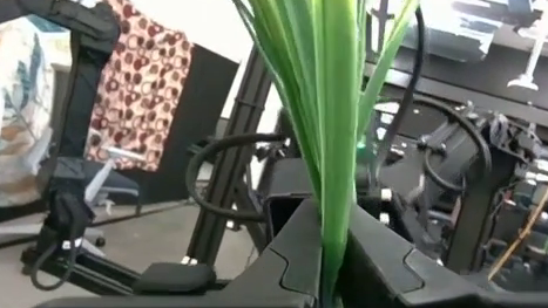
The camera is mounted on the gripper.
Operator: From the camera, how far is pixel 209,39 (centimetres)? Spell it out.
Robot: Three hundred eighty-six centimetres.
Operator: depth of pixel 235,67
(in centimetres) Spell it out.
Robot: Four hundred twenty-four centimetres.
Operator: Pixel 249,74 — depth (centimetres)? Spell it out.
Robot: Fifty-five centimetres.
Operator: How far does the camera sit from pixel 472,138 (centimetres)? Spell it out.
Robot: Thirty-nine centimetres.
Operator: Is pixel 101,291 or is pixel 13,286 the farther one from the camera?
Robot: Pixel 13,286.
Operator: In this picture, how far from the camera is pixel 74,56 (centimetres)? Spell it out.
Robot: Fifty-seven centimetres.
